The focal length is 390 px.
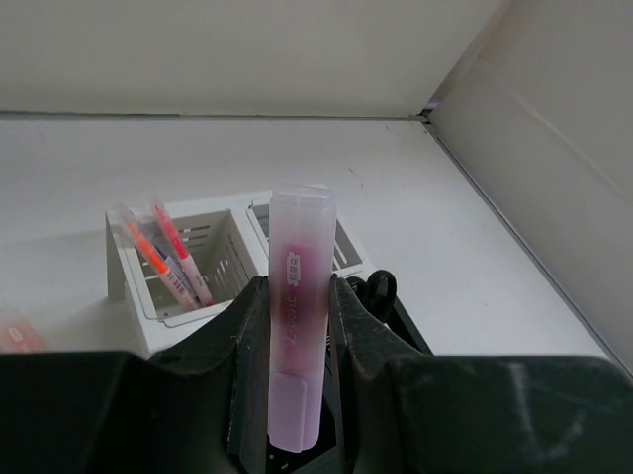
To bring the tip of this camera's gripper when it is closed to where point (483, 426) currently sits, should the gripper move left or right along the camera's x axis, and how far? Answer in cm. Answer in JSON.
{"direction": "right", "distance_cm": 1.9}

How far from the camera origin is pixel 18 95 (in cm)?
43.4

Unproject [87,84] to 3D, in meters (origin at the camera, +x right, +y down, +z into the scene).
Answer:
(-0.277, -0.189, 0.458)

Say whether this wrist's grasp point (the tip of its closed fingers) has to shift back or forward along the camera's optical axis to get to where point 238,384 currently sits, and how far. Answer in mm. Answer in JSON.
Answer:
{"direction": "back", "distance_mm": 69}

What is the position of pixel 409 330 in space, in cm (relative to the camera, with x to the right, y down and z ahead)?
(7.1, 6.8, 30.1)

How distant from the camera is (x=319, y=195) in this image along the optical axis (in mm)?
127

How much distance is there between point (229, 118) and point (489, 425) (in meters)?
0.593

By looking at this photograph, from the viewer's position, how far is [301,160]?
1.896 feet

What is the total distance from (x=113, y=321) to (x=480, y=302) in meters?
0.464

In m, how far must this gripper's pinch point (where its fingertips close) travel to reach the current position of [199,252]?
0.205

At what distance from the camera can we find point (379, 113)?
0.759 meters

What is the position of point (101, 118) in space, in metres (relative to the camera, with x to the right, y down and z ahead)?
(-0.272, -0.156, 0.479)

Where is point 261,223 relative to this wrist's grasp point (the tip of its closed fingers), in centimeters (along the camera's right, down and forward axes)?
(-4.3, -3.2, 18.3)

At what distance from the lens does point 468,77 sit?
798mm

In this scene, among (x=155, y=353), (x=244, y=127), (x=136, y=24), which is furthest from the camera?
(x=244, y=127)

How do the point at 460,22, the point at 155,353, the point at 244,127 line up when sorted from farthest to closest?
the point at 460,22
the point at 244,127
the point at 155,353

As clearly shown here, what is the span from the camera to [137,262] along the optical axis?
24.7 centimetres

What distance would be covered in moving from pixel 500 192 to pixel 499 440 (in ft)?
2.727

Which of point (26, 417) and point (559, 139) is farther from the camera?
point (559, 139)

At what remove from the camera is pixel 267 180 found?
1.725ft

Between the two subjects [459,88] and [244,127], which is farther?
[459,88]

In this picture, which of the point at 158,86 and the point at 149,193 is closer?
the point at 149,193

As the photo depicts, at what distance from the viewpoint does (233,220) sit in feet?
0.973

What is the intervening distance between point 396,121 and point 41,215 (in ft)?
2.014

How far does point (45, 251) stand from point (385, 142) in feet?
1.782

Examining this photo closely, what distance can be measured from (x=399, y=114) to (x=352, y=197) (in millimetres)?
314

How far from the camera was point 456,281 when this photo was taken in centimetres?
55.6
